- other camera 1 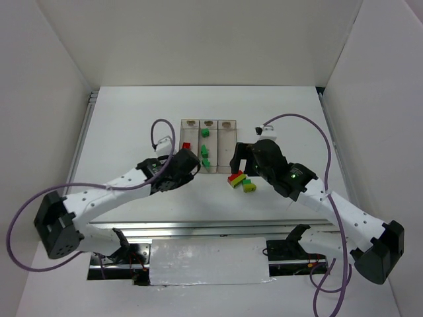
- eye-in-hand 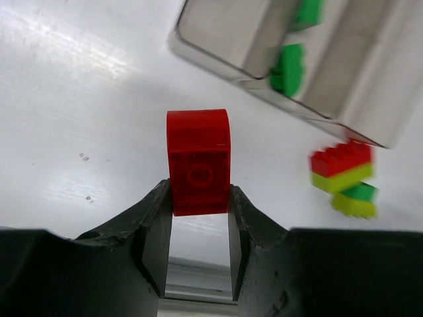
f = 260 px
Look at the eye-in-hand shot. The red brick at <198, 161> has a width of 0.029 meters.
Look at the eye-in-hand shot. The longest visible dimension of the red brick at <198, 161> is 0.054 meters.
